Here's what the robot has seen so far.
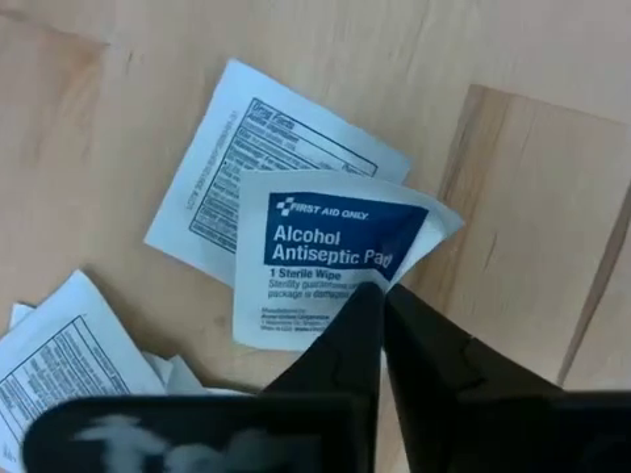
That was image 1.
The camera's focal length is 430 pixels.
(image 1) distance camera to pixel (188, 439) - 36 mm
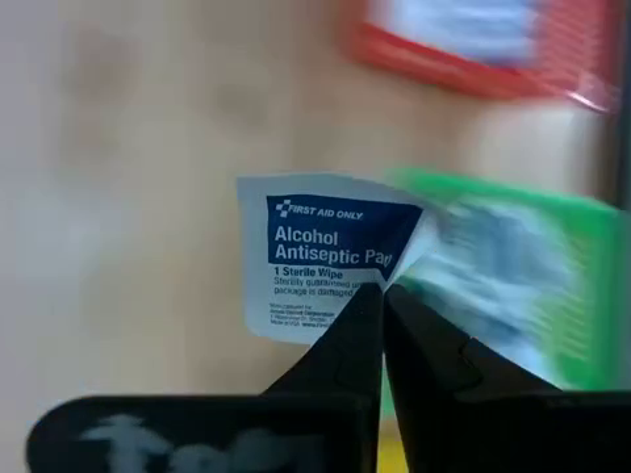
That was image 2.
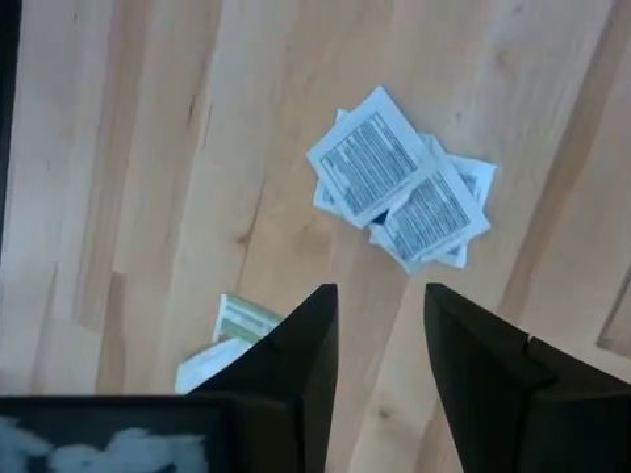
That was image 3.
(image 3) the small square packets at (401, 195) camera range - 198 mm
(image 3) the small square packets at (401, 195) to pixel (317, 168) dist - 44 mm
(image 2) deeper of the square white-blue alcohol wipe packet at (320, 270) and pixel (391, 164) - pixel (391, 164)
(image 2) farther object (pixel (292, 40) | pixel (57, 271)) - pixel (292, 40)
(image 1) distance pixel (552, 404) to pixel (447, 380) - 27 mm
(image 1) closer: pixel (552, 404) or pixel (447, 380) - pixel (552, 404)
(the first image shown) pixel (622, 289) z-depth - 106 mm
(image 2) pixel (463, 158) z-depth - 269 mm
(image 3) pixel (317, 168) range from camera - 211 mm
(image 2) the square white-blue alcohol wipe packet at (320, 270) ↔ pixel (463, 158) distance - 197 mm
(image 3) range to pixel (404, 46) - 191 mm
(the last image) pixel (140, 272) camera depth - 267 mm
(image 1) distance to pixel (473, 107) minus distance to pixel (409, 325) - 21 mm
